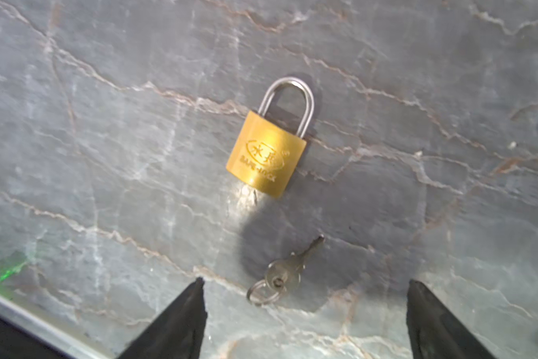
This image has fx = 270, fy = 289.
Input: Zoomed in at the bottom of this image and scrolling up, which of the small silver key @ (x=281, y=280) or the steel-shackled brass padlock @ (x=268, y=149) comes into view first? Answer in JSON.
Output: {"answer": "the small silver key"}
Input: Trimming the image from the top edge downward, which of the small silver key @ (x=281, y=280) or the steel-shackled brass padlock stays visible longer? Answer in JSON.
Output: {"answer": "the small silver key"}
